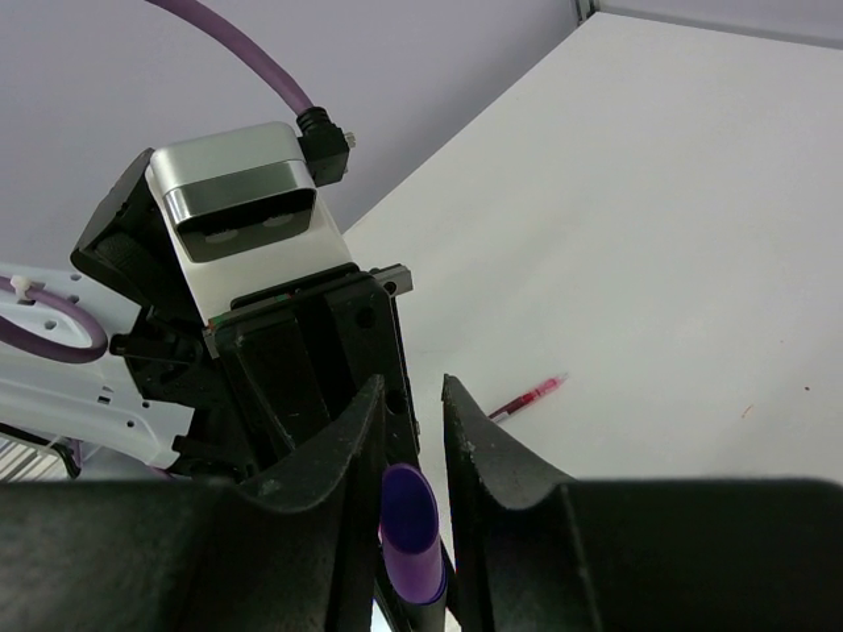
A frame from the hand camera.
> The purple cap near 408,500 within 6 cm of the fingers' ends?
Yes.
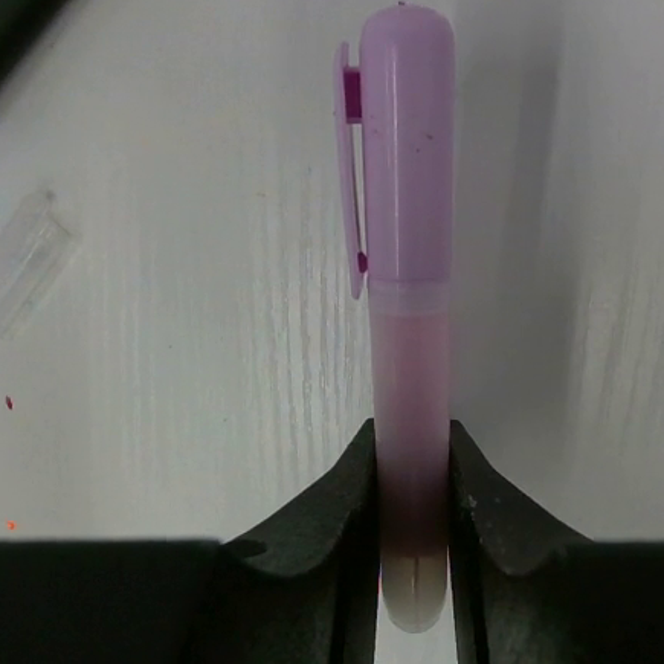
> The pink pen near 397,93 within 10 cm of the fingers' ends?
Yes.
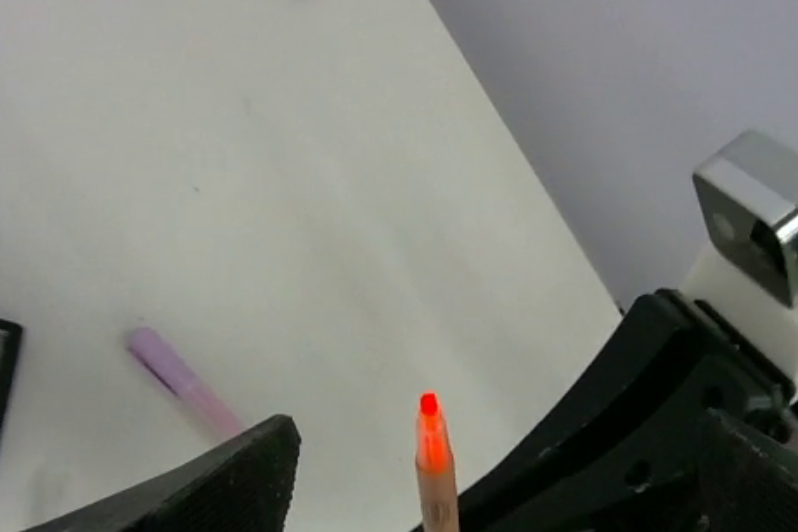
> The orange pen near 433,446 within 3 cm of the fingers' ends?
No.
